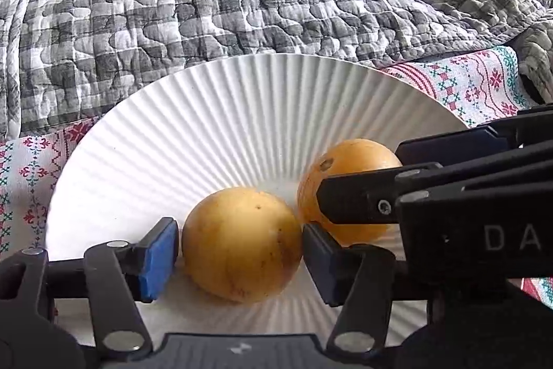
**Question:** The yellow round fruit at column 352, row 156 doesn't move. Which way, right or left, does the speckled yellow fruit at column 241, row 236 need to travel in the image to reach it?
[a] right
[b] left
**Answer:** [a] right

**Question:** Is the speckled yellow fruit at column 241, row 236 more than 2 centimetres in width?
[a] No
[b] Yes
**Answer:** [b] Yes

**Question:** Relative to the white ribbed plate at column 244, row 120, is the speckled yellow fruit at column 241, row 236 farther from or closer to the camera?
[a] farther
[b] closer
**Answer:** [b] closer

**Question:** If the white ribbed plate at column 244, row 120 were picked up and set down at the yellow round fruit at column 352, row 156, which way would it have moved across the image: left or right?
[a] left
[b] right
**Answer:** [b] right

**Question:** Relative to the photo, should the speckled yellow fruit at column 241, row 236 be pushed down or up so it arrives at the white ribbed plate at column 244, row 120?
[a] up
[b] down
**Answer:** [a] up

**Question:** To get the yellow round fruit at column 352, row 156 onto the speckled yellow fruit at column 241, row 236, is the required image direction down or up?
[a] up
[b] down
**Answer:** [b] down

